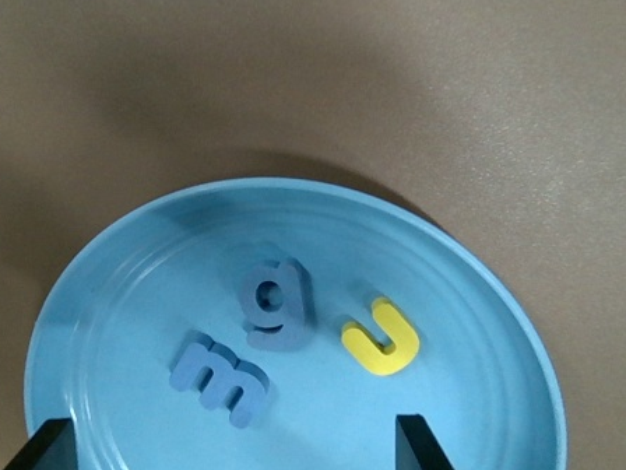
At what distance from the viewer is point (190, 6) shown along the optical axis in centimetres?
18.3

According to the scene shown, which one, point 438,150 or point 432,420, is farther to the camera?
point 432,420

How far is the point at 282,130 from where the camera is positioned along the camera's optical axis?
191 millimetres

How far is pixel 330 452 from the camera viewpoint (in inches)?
8.57

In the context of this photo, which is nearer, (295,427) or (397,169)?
(397,169)

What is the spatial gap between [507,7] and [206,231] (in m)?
0.125

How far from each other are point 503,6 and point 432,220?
0.239ft

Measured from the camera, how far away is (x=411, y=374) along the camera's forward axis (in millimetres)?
206

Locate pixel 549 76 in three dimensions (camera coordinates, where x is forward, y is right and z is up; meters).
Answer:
(0.179, 0.076, 0.052)

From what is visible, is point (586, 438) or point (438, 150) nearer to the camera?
point (438, 150)

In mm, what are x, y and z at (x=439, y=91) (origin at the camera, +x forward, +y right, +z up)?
(183, 42, 48)

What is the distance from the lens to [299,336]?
19.9 centimetres

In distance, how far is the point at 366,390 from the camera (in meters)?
0.209

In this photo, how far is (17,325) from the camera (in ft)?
0.729

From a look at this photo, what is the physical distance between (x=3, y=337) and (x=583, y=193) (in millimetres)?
235

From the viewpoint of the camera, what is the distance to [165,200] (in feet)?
0.573

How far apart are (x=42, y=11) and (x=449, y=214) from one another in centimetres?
16.4

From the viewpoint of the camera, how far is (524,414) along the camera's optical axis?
0.196 metres

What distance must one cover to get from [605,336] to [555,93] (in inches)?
3.47

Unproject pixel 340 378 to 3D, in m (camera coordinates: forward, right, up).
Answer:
(0.209, 0.010, -0.055)

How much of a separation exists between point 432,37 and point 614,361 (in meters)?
0.132
